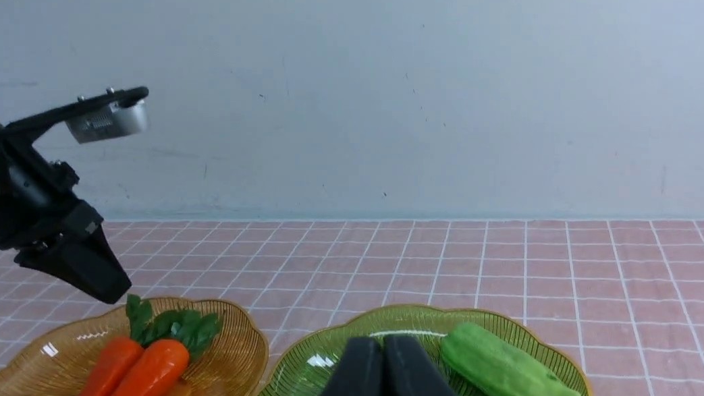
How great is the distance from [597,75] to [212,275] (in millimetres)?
494

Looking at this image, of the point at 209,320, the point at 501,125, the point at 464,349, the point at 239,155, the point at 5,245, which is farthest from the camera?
the point at 239,155

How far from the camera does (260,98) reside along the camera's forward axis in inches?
30.58

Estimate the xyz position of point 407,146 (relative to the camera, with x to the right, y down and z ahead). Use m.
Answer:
(0.069, -0.064, 0.766)

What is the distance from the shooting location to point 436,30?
690 millimetres

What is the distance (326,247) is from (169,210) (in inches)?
10.70

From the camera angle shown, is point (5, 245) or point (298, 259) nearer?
point (5, 245)

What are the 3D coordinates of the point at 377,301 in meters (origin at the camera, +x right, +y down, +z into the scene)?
(0.027, 0.109, 0.638)

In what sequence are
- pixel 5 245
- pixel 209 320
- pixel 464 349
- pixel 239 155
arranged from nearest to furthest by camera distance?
pixel 5 245, pixel 464 349, pixel 209 320, pixel 239 155

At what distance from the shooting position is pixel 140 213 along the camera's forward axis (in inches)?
35.84

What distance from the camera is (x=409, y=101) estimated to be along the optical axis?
737mm

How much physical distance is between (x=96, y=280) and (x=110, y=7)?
43.6cm

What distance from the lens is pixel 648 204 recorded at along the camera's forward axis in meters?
0.73

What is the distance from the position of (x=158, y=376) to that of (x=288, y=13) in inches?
16.69

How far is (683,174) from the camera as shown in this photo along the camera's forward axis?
709 millimetres

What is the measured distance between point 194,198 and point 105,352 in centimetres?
36.2

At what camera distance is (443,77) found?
714 mm

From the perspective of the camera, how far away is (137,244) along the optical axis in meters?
0.83

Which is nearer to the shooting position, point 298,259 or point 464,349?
point 464,349

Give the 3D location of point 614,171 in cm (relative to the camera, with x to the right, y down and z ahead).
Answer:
(31.1, -3.2, 72.5)

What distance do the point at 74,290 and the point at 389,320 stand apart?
0.41m

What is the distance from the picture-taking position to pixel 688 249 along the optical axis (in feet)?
2.18

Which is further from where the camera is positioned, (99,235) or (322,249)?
(322,249)
